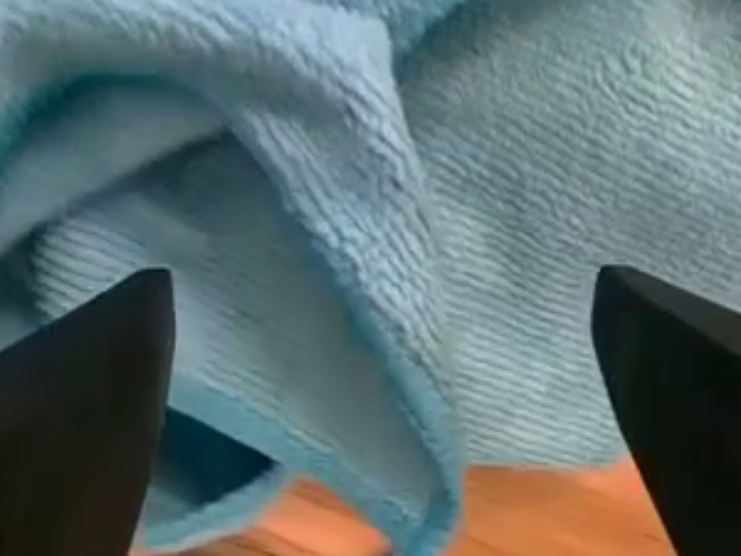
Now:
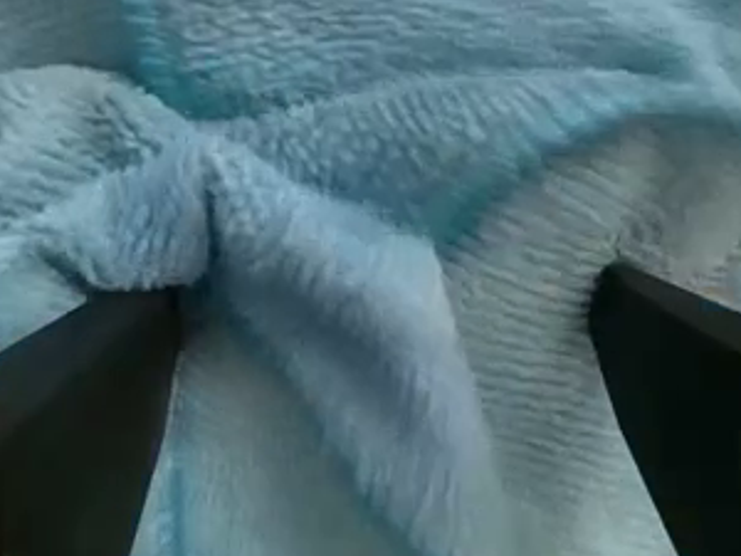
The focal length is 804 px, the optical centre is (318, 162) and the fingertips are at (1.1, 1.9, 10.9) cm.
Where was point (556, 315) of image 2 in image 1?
[535, 120]
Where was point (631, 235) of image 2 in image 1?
[602, 67]
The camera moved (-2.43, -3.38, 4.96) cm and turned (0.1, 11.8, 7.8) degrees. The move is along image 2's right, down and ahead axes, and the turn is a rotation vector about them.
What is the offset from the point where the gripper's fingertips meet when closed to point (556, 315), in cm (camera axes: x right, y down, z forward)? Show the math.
Match in image 1: (535, 120)
Lens distortion: small
Without the rotation = (535, 120) rotated by (-0.1, -11.8, -7.8) degrees = (358, 106)
Shift in y = 106 - 315 = -209 px
Pixels from centre = 106 - 162 = -56 px
Depth = (focal length · move down - pixels from centre · move ahead) / shift = (804 · (-3.38) - (-56) · 4.96) / (-209) = (-2717.52 - (-277.76)) / (-209) = -2439.76 / (-209) = 11.7 cm
Right of the camera = (x - centre x) · depth / focal length = (556 - 318) · 11.7 / 804 = 3.5 cm
Down from the camera = (y - centre y) · depth / focal length = (315 - 162) · 11.7 / 804 = 2.2 cm
From the fingertips = (right, down, depth) - fingertips = (3.5, 2.2, 11.7) - (1.1, 1.9, 10.9) = (2.4, 0.3, 0.8) cm
Between the fingers? maybe
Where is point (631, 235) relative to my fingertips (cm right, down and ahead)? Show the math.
Match in image 1: (602, 67)
Lens distortion: small
Without the rotation = (602, 67) rotated by (-0.1, -11.8, -7.8) degrees = (412, 48)
Shift in x = 412 - 631 = -219 px
Pixels from centre = 412 - 318 = 94 px
Depth = (focal length · move right - pixels from centre · move ahead) / shift = (804 · (-2.43) - 94 · 4.96) / (-219) = (-1953.72 - 466.24) / (-219) = -2419.96 / (-219) = 11.1 cm
Right of the camera = (x - centre x) · depth / focal length = (631 - 318) · 11.1 / 804 = 4.3 cm
Down from the camera = (y - centre y) · depth / focal length = (235 - 162) · 11.1 / 804 = 1.0 cm
From the fingertips = (right, down, depth) - fingertips = (4.3, 1.0, 11.1) - (1.1, 1.9, 10.9) = (3.2, -0.9, 0.2) cm
Between the fingers? maybe
